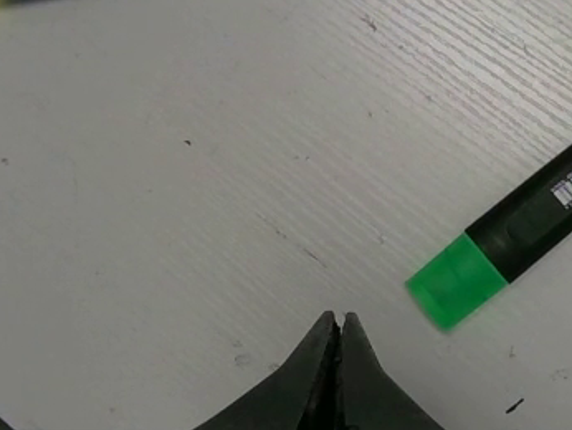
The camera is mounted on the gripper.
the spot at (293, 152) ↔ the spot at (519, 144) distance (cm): 9.3
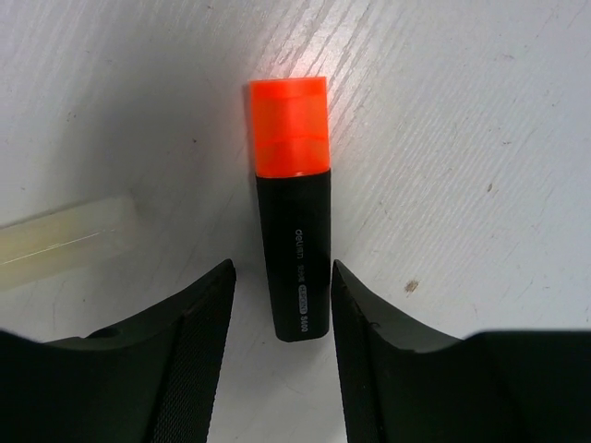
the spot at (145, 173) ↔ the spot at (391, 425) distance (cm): 11.3
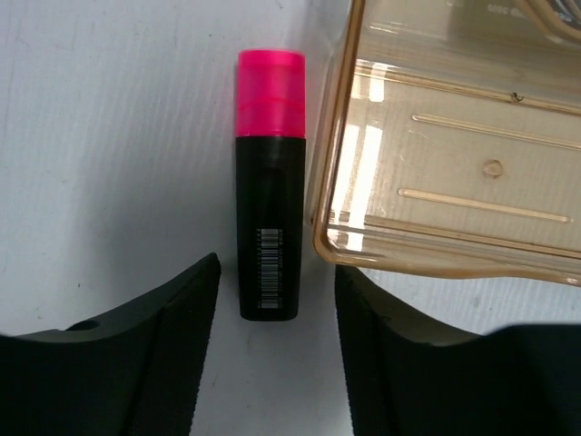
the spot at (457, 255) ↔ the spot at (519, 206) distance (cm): 3.5
